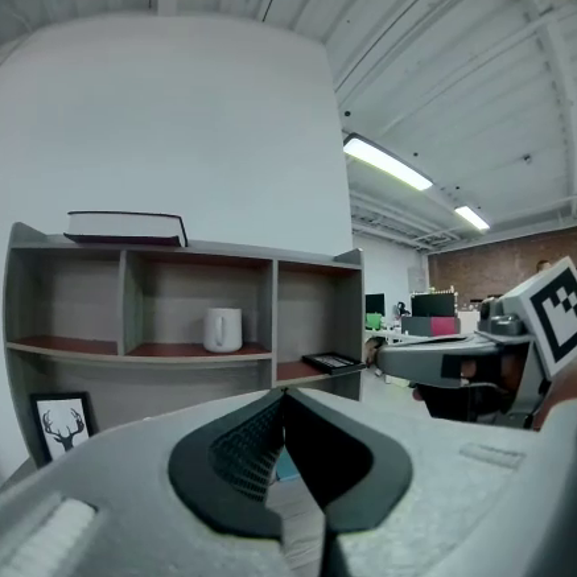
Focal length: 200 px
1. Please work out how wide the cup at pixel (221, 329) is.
About 8 cm.
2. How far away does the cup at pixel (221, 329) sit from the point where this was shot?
About 39 cm from the camera.
